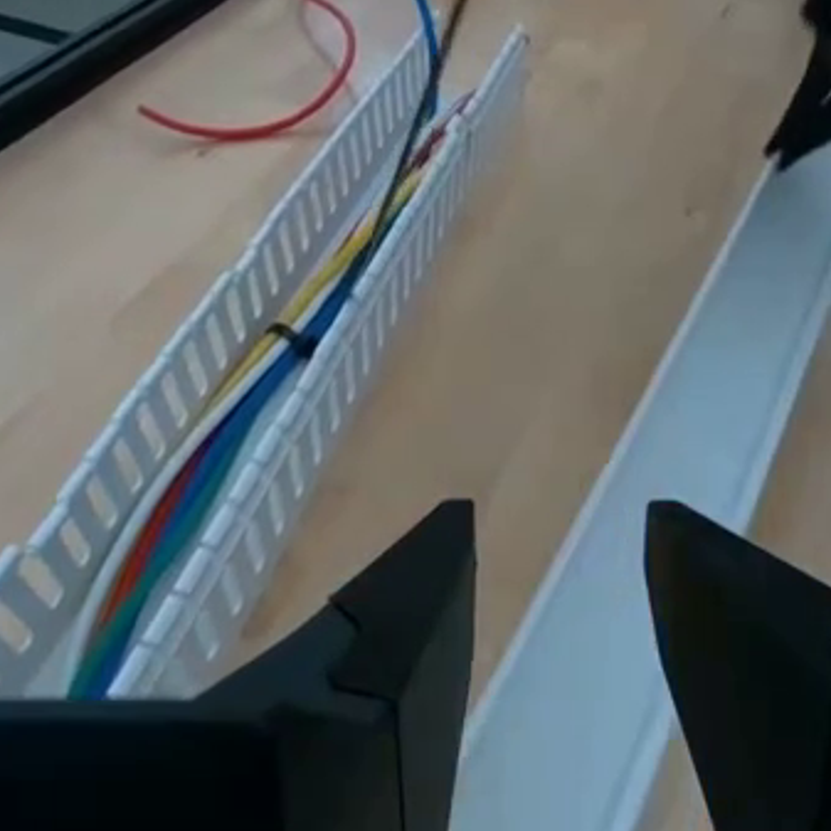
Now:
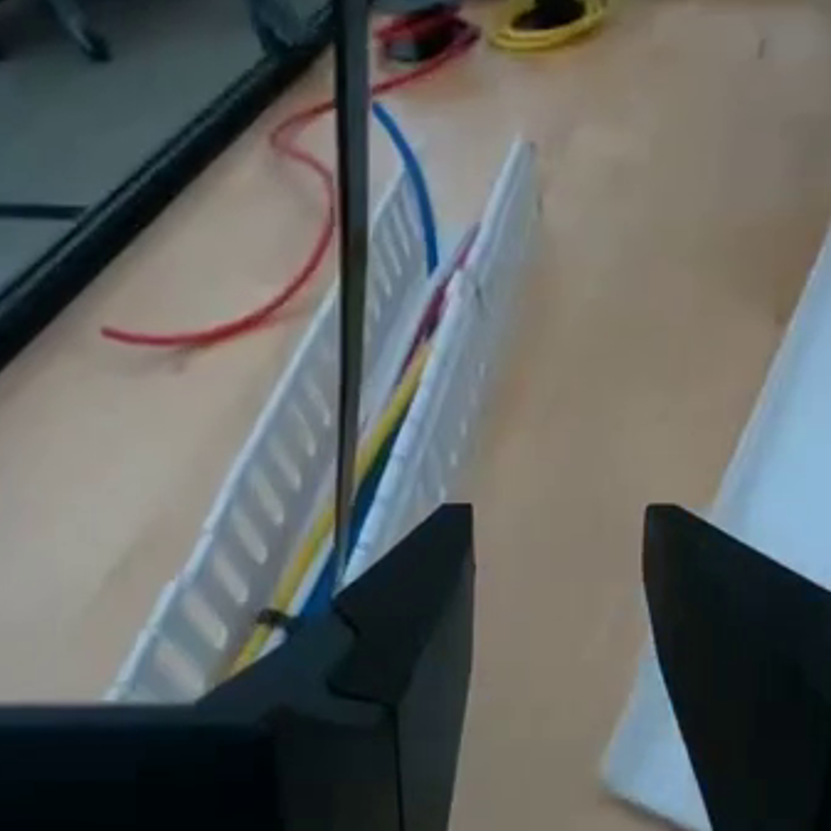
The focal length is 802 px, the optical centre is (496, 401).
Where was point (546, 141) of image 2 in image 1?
[534, 44]
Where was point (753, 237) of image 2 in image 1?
[683, 154]
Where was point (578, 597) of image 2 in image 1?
[506, 365]
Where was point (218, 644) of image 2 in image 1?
[239, 343]
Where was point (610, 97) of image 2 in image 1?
[593, 20]
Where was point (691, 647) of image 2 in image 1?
on the gripper
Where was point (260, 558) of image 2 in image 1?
[274, 294]
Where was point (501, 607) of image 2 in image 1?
[450, 362]
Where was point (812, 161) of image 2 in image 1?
[742, 108]
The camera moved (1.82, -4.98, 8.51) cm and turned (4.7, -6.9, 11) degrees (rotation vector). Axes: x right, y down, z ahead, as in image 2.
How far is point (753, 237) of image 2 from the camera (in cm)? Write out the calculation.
Same point in image 1: (683, 154)
Lens distortion: small
Without the rotation = (683, 154) rotated by (-4.7, 6.9, -11) degrees = (736, 177)
Parallax in y = 177 - 237 = -60 px
Pixels from centre = 177 - 401 = -224 px
Depth = (focal length · move down - pixels from centre · move ahead) / parallax = (802 · (-4.98) - (-224) · 8.51) / (-60) = (-3993.96 - (-1906.24)) / (-60) = -2087.72 / (-60) = 34.8 cm
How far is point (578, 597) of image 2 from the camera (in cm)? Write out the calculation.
Same point in image 1: (506, 365)
Lens distortion: small
Without the rotation = (506, 365) rotated by (-4.7, 6.9, -11) degrees = (602, 420)
Parallax in y = 420 - 597 = -177 px
Pixels from centre = 420 - 401 = 19 px
Depth = (focal length · move down - pixels from centre · move ahead) / parallax = (802 · (-4.98) - 19 · 8.51) / (-177) = (-3993.96 - 161.69) / (-177) = -4155.65 / (-177) = 23.5 cm
